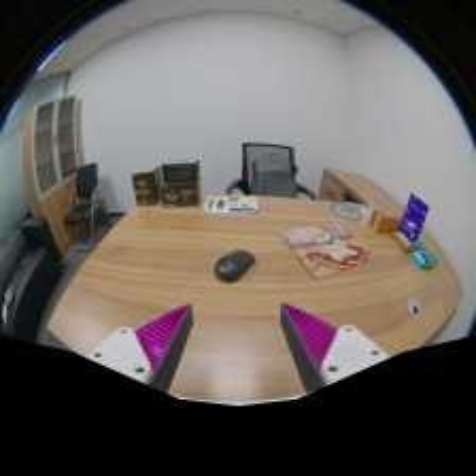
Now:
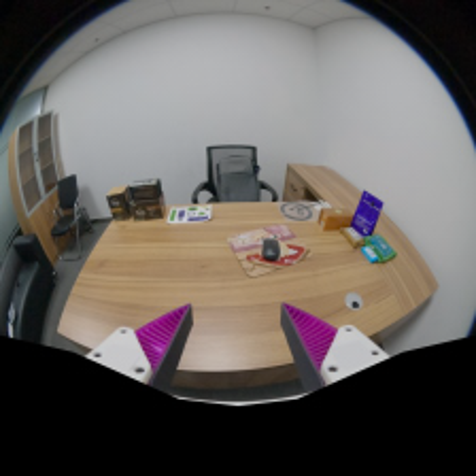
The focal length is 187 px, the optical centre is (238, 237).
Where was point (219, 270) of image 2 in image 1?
[277, 269]
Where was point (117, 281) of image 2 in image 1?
[136, 273]
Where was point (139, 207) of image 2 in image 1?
[171, 189]
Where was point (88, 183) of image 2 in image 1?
[109, 174]
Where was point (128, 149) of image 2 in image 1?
[155, 142]
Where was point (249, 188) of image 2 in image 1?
[287, 189]
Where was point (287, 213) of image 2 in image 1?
[338, 213]
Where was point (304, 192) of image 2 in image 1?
[344, 196]
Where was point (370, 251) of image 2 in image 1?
[419, 257]
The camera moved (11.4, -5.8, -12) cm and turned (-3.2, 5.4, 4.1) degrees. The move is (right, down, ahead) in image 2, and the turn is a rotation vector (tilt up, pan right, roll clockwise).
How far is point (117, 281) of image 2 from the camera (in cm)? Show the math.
Same point in image 1: (136, 273)
Lens distortion: too large to triangulate
Depth by eye ≈ 49.8 cm
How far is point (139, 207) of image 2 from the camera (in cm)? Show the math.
Same point in image 1: (171, 189)
Lens distortion: too large to triangulate
Depth by eye ≈ 72.9 cm
